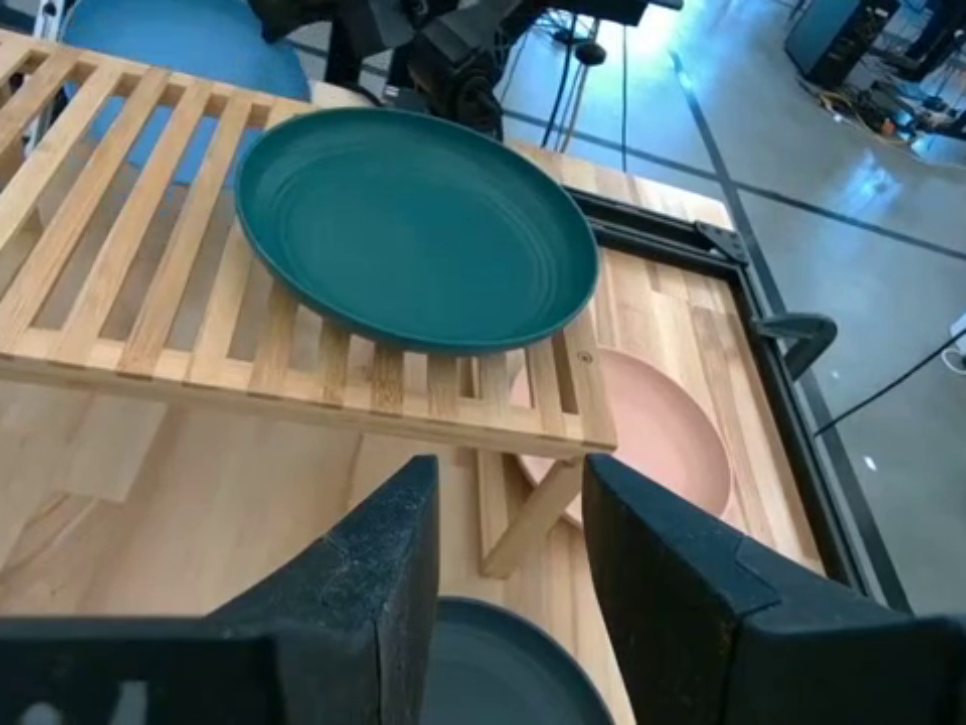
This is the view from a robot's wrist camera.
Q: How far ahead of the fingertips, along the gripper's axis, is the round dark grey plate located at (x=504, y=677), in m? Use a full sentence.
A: The forward offset of the round dark grey plate located at (x=504, y=677) from the gripper's fingertips along the approach axis is 0.202 metres.
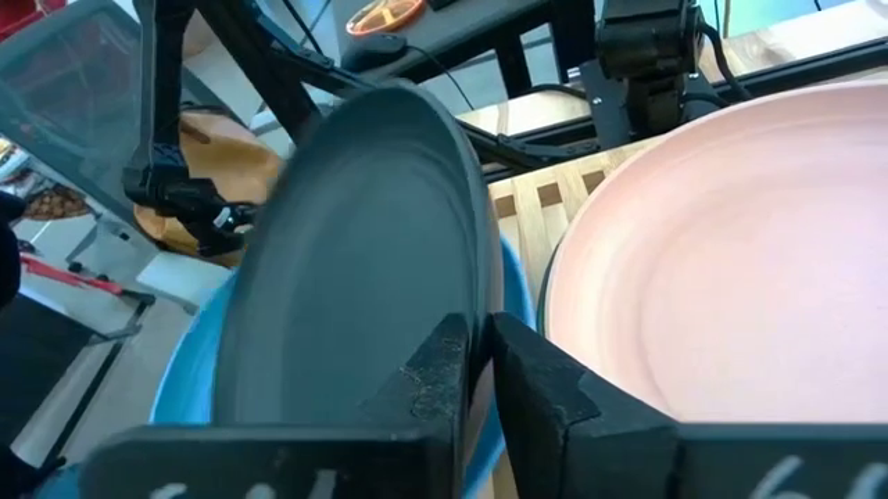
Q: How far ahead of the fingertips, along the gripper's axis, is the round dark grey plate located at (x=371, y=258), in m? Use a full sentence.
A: The forward offset of the round dark grey plate located at (x=371, y=258) from the gripper's fingertips along the approach axis is 0.074 metres.
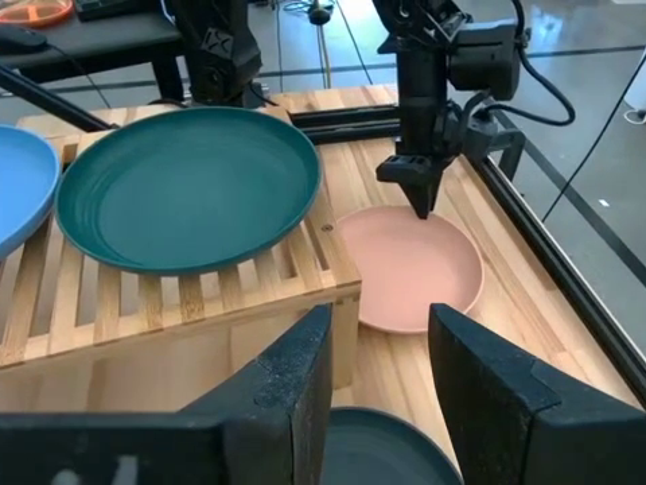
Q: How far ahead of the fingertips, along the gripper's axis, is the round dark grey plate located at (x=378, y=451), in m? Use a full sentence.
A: The forward offset of the round dark grey plate located at (x=378, y=451) from the gripper's fingertips along the approach axis is 0.193 metres.
